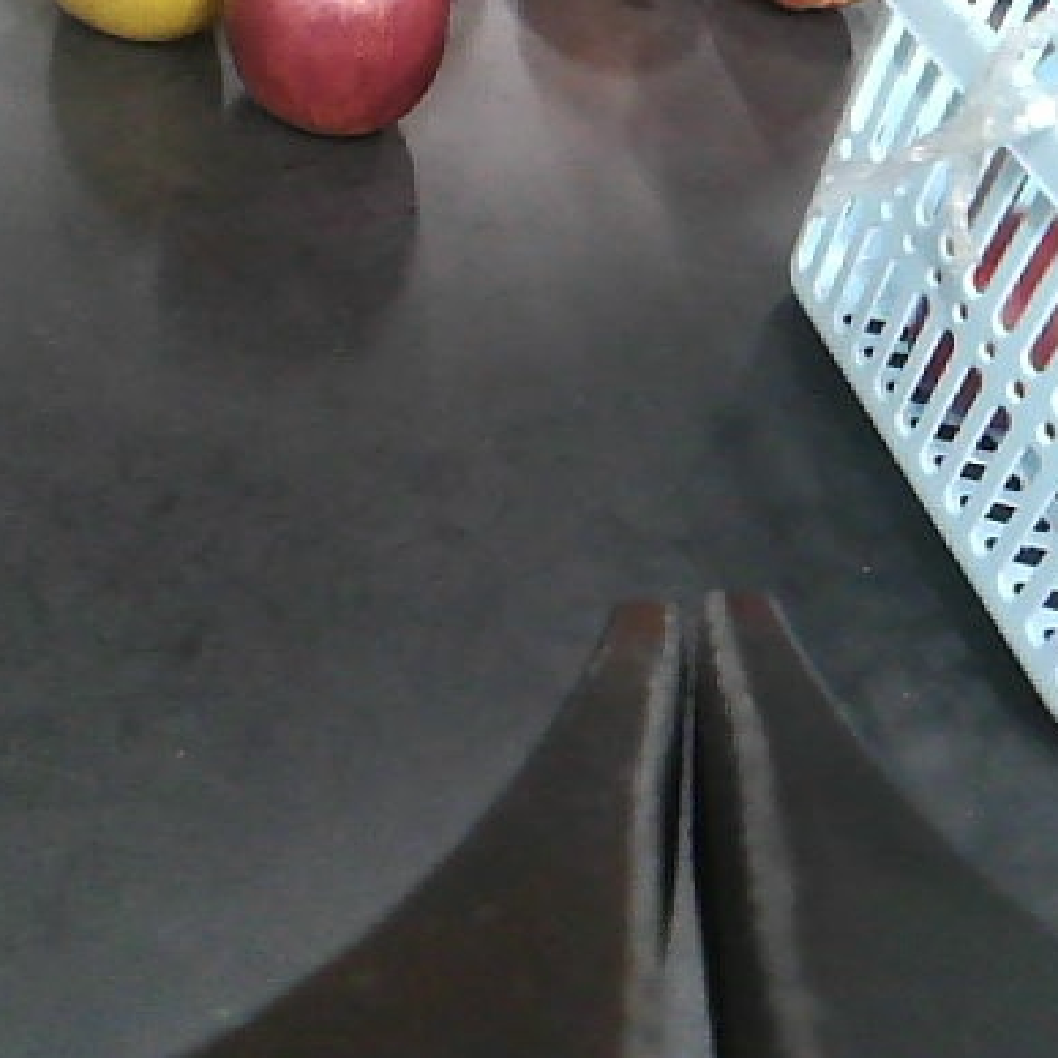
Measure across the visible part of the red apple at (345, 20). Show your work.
Actual size ≈ 7.7 cm
Edges: (224, 20), (448, 20)
Apparent size = 448 - 224 = 224 px
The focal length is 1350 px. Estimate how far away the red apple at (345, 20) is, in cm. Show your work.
Distance = focal length * actual size / apparent size = 1350 * 7.7 / 224 = 46.4 cm
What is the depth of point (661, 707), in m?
0.09
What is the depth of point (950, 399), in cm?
42.2
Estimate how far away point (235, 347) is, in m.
0.42
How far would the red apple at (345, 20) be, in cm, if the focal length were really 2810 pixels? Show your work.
Distance = focal length * actual size / apparent size = 2810 * 7.7 / 224 = 96.6 cm
